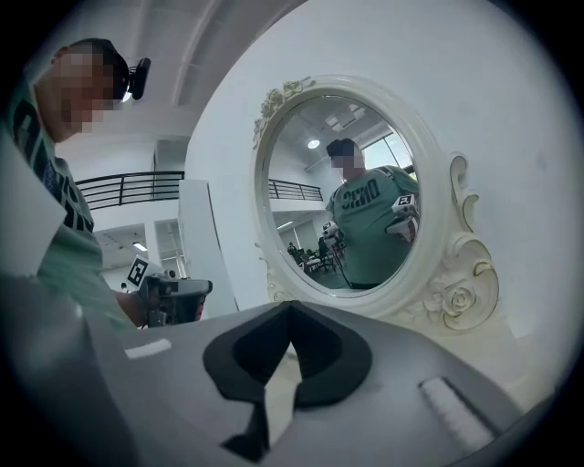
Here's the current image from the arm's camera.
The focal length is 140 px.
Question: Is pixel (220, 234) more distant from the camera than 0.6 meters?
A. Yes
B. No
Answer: A

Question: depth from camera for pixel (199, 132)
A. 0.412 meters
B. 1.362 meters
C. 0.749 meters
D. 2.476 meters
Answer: B

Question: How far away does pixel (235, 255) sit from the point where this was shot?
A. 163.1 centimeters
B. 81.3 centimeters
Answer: B

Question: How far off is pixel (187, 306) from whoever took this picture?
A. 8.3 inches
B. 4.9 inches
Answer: A

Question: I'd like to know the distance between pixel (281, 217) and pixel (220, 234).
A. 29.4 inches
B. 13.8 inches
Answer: A

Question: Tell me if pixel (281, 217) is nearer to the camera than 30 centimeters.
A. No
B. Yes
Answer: A

